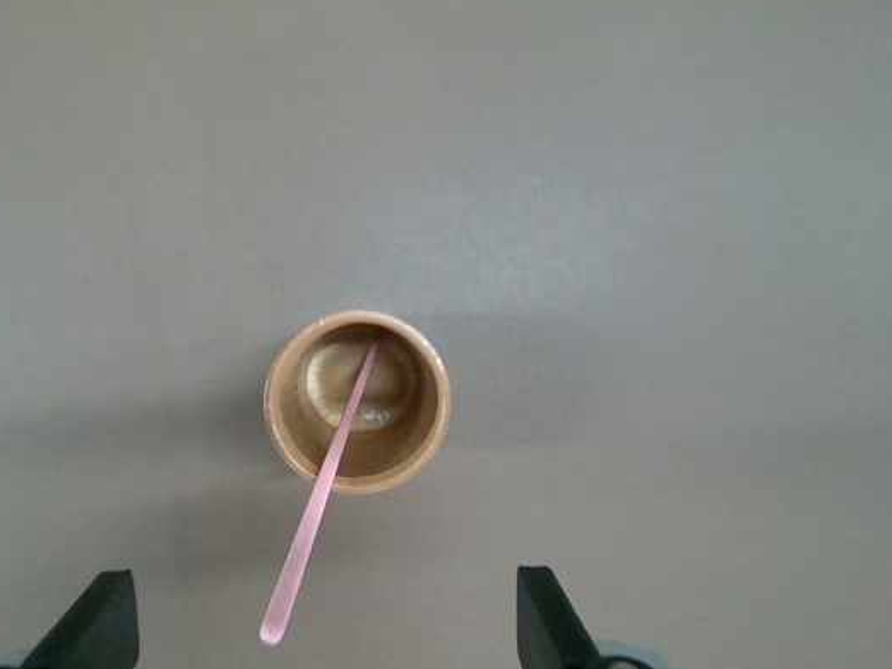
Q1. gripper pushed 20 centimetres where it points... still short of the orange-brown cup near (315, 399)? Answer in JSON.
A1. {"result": true}

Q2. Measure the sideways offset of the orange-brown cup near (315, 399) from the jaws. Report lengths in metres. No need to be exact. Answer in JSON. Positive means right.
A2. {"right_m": -0.02}

